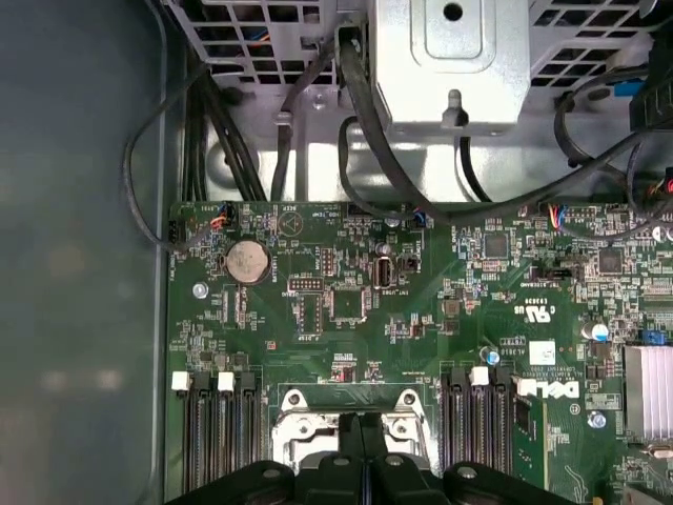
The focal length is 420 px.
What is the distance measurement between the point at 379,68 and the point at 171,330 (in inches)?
6.07

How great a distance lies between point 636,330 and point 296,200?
0.187 m

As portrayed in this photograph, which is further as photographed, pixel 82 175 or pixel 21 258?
pixel 82 175

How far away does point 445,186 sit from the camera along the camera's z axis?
0.225 metres

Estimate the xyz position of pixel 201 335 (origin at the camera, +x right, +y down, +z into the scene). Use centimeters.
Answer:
(-6.6, 3.8, 20.6)

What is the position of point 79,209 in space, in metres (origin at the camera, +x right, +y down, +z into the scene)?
(-0.087, -0.016, 0.140)

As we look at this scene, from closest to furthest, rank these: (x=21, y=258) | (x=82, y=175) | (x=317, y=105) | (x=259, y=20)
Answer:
(x=21, y=258) → (x=82, y=175) → (x=259, y=20) → (x=317, y=105)

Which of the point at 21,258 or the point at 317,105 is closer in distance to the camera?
the point at 21,258

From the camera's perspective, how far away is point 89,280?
0.146m

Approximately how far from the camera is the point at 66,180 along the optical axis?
133 mm

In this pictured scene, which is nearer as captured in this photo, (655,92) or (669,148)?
(655,92)

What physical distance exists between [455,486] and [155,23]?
22.4 cm

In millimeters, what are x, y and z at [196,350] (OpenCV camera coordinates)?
(-69, 46, 205)

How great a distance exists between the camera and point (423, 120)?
12.8 centimetres

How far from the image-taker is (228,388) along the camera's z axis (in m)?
0.188

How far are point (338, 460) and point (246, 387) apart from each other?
0.087 m

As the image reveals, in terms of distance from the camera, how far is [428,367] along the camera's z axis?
0.206 metres

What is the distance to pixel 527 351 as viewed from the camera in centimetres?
20.7

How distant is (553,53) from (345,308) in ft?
0.498

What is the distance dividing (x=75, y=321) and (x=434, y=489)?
0.121 m

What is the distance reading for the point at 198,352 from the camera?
205 mm

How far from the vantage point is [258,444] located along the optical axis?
0.201 meters

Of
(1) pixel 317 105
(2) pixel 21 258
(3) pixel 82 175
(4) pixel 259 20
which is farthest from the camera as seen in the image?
(1) pixel 317 105
